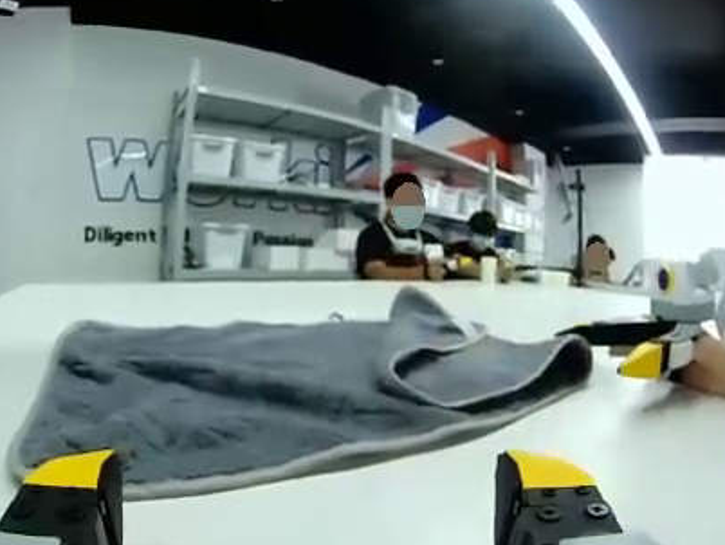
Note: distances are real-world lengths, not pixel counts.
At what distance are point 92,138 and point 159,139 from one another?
0.510 meters

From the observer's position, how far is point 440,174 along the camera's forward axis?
4.262 meters

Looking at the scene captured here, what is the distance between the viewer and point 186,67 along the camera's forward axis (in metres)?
2.461

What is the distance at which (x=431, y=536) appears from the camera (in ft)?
0.426

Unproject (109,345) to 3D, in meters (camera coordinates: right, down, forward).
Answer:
(-0.235, 0.068, 0.297)

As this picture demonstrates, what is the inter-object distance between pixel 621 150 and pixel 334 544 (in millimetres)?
6683

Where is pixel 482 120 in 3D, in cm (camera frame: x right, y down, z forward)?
(160.1, -195.8, 453.7)

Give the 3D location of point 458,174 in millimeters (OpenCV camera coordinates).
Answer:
(1123, -1118, 4207)

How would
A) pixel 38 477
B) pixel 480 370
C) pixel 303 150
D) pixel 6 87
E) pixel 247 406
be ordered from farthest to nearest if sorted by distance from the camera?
pixel 303 150 > pixel 6 87 > pixel 480 370 > pixel 247 406 > pixel 38 477

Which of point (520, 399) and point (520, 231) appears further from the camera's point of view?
point (520, 231)

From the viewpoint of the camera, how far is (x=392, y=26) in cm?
266.6

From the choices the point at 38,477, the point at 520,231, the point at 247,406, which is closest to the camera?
the point at 38,477

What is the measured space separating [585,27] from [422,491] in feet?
10.200

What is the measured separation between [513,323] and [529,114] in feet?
15.075

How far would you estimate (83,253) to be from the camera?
210.8 centimetres

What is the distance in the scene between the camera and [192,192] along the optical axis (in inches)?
100.97

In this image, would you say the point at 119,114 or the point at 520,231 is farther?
the point at 520,231

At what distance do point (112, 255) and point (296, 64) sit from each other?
7.399 feet

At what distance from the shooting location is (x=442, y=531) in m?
0.133

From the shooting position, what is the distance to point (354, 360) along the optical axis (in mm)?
330

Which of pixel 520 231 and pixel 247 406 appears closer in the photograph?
pixel 247 406

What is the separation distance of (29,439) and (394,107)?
10.661 ft

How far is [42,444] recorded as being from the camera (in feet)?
0.426
